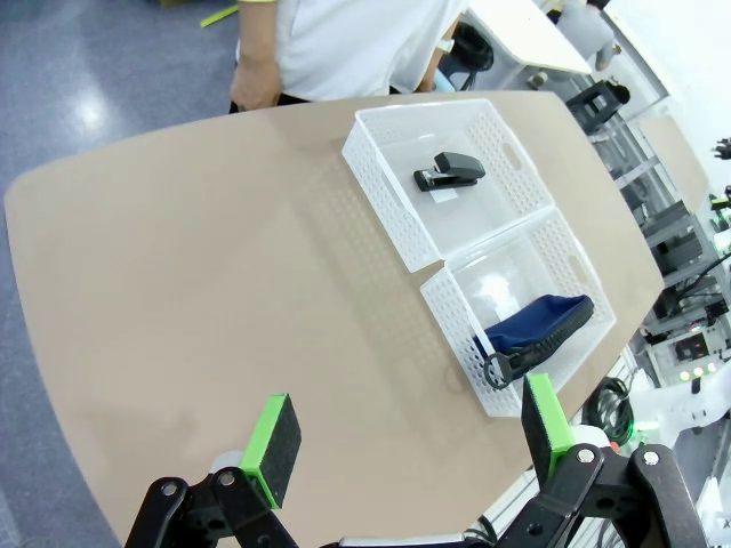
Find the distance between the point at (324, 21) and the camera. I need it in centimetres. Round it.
About 56 centimetres from the camera.

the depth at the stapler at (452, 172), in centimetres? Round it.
Estimated at 57 centimetres.

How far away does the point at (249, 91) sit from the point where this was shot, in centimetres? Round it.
It's roughly 65 centimetres from the lens.

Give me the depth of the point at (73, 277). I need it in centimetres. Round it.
The camera is 34 centimetres from the point at (73, 277).

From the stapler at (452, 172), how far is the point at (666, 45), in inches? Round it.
Around 142 inches, point to point.

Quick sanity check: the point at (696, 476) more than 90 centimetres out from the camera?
Yes

